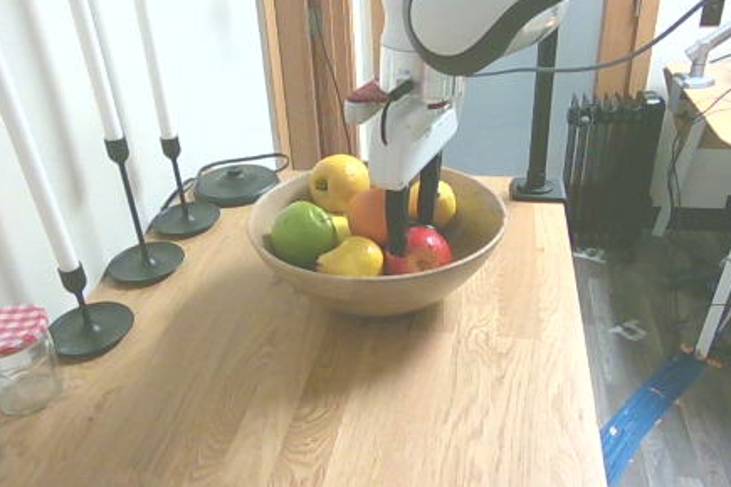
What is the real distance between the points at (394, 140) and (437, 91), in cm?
7.5
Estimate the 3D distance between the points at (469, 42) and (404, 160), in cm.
15.2
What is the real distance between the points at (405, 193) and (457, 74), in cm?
16.8
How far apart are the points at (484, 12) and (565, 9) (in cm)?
13.9
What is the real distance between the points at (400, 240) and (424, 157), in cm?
9.7
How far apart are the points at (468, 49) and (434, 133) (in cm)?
19.9
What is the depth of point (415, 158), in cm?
67.3
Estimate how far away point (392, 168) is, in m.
0.64
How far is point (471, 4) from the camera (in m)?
0.50
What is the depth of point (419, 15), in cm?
52.6
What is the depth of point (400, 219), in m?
0.71
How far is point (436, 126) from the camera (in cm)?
71.6
